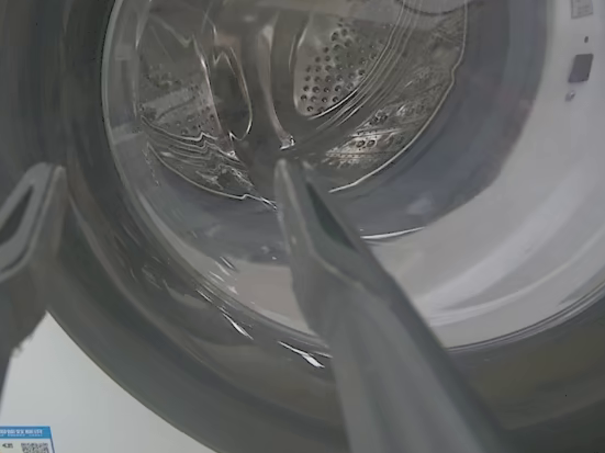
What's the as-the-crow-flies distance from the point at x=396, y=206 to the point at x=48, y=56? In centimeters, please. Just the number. 31.6
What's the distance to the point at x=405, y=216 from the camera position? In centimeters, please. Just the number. 49.0
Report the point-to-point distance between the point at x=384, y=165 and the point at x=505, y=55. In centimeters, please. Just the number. 13.1
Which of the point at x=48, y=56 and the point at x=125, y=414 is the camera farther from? point at x=125, y=414
